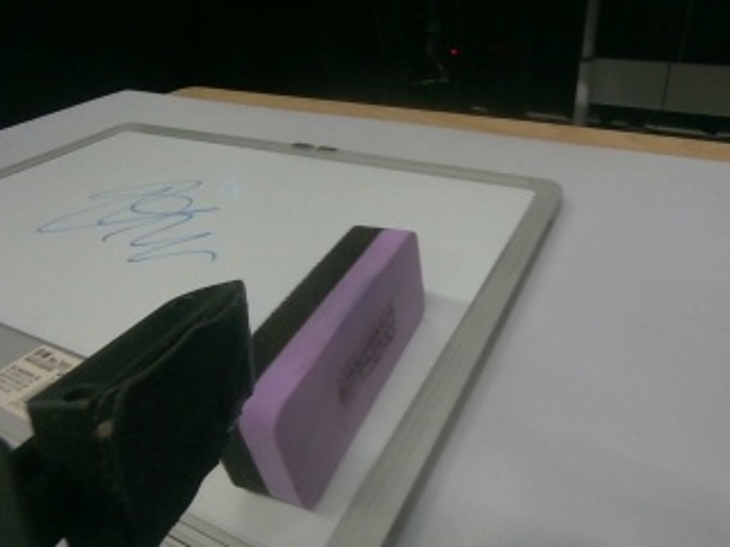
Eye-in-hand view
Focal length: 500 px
**Seen by the camera, which item is not farther left, the eraser @ <334, 336> or the blue scribble @ <138, 213>?
Options: the blue scribble | the eraser**
the eraser

**In this frame rotated by 180 degrees, is the eraser @ <334, 336> to the left or right of the blue scribble @ <138, 213>?
Options: right | left**
left

**If the gripper always grabs whichever remaining object is closest to the camera, would it grab the blue scribble @ <138, 213> later than the eraser @ <334, 336>?
Options: yes | no**
yes

